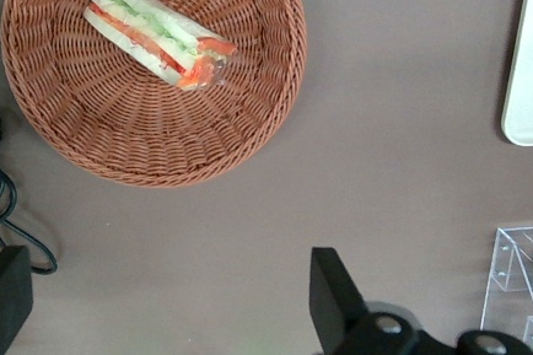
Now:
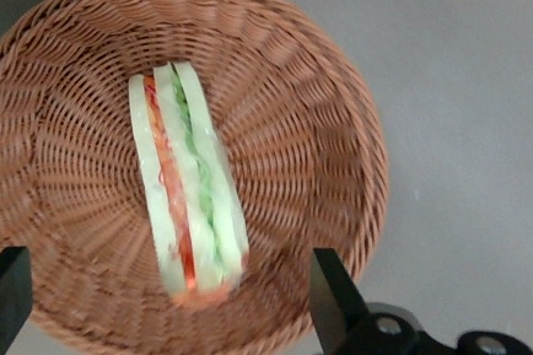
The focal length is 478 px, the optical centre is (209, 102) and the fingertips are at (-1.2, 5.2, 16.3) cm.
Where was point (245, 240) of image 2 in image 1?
[198, 31]
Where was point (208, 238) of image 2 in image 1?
[173, 44]
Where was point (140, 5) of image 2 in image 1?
out of view
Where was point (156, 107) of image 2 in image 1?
[105, 13]
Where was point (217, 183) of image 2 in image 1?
[160, 16]
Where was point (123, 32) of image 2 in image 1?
out of view
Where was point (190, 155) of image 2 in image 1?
[136, 16]
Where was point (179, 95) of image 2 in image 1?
out of view
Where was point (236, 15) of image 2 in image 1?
out of view
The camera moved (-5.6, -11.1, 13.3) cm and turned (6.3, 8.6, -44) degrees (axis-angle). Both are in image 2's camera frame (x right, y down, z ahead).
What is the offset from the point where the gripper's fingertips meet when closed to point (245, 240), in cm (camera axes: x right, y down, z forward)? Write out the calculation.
In image 1: (198, 31)
Lens distortion: small
With the camera's turn undone = (198, 31) rotated by (-6.3, -8.6, 44) degrees = (166, 65)
Disparity in y = 65 - 240 = -175 px
Pixels from centre = 65 - 102 = -37 px
Depth = (focal length * move down - pixels from centre * move ahead) / disparity = (478 * (-11.1) - (-37) * 13.3) / (-175) = (-5305.8 - (-492.1)) / (-175) = -4813.7 / (-175) = 27.5 cm
Right of the camera = (x - centre x) * depth / focal length = (245 - 209) * 27.5 / 478 = 2.1 cm
Down from the camera = (y - centre y) * depth / focal length = (240 - 102) * 27.5 / 478 = 7.9 cm
Offset = (right, down, depth) - fingertips = (2.1, 7.9, 27.5) - (-1.2, 5.2, 16.3) = (3.3, 2.7, 11.2) cm
Would closing now pinch that exact spot? no
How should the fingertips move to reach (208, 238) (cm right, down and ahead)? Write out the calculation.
In image 1: (173, 44)
Lens distortion: small
With the camera's turn undone = (173, 44) rotated by (-6.3, -8.6, 44) degrees = (139, 56)
Disparity in y = 56 - 238 = -182 px
Pixels from centre = 56 - 102 = -46 px
Depth = (focal length * move down - pixels from centre * move ahead) / disparity = (478 * (-11.1) - (-46) * 13.3) / (-182) = (-5305.8 - (-611.8)) / (-182) = -4694 / (-182) = 25.8 cm
Right of the camera = (x - centre x) * depth / focal length = (208 - 209) * 25.8 / 478 = -0.1 cm
Down from the camera = (y - centre y) * depth / focal length = (238 - 102) * 25.8 / 478 = 7.3 cm
Offset = (right, down, depth) - fingertips = (-0.1, 7.3, 25.8) - (-1.2, 5.2, 16.3) = (1.1, 2.1, 9.5) cm
Would closing now pinch that exact spot? no
